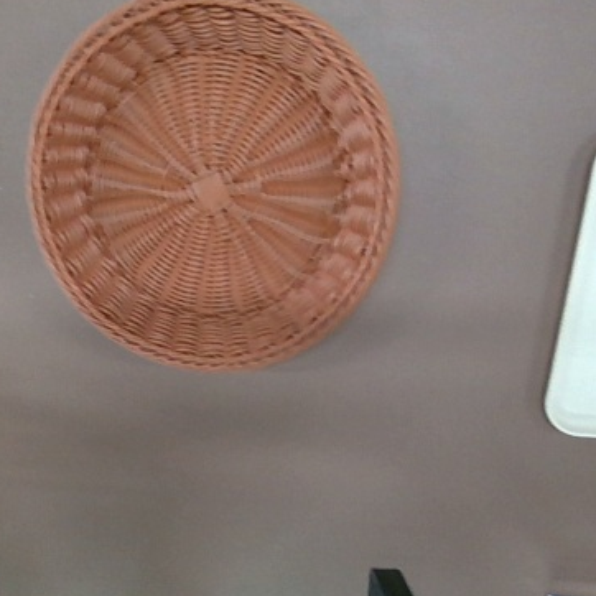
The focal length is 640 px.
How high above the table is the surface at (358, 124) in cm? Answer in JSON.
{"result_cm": 3.1}
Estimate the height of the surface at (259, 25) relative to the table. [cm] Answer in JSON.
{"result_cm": 3.6}
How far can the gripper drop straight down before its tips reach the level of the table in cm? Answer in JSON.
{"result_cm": 43.0}
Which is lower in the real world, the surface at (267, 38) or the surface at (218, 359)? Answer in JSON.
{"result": "surface at (267, 38)"}
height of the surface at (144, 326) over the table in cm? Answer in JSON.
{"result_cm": 3.4}
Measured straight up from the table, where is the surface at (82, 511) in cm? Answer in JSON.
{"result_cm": 0.0}
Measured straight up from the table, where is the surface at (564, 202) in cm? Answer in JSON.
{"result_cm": 0.0}
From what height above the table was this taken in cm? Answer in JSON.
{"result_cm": 56.7}
